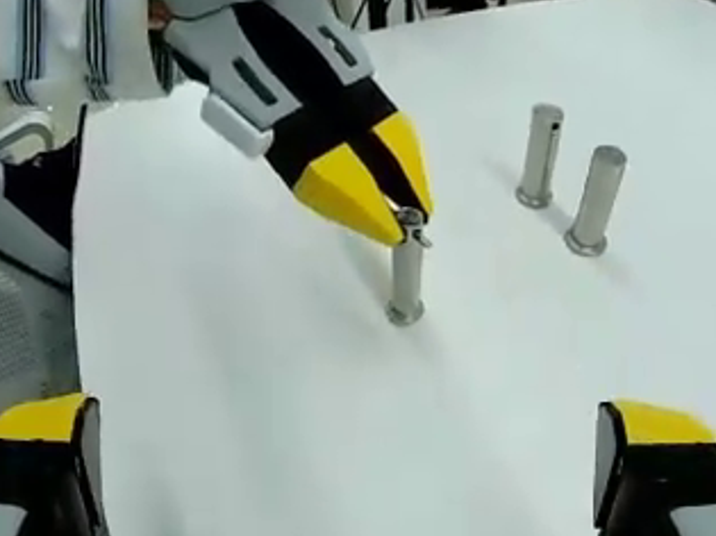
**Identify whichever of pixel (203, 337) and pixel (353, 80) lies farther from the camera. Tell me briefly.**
When pixel (203, 337) and pixel (353, 80) are compared by camera distance, the farther is pixel (203, 337).

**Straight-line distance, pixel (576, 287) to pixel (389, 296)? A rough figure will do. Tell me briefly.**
Straight-line distance, pixel (576, 287) to pixel (389, 296): 10 cm.

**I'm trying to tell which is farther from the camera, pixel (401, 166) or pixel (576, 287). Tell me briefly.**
Checking pixel (401, 166) against pixel (576, 287), the farther from the camera turns out to be pixel (576, 287).

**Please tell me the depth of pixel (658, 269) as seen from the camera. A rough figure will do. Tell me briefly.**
Pixel (658, 269) has a depth from the camera of 25 cm.

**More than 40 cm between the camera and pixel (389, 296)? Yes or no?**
No.

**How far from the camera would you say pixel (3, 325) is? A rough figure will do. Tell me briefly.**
From the viewpoint of this photo, pixel (3, 325) is 22 cm away.

